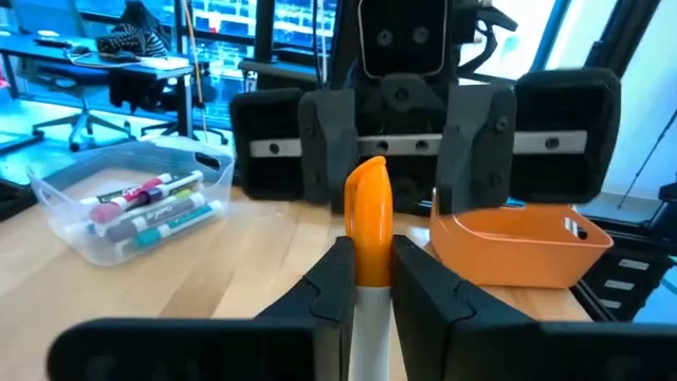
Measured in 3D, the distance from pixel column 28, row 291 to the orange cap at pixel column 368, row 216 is 0.384 metres.
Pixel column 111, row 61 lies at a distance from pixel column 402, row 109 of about 1.950 metres.
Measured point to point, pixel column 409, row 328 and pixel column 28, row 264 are 0.435 metres apart.
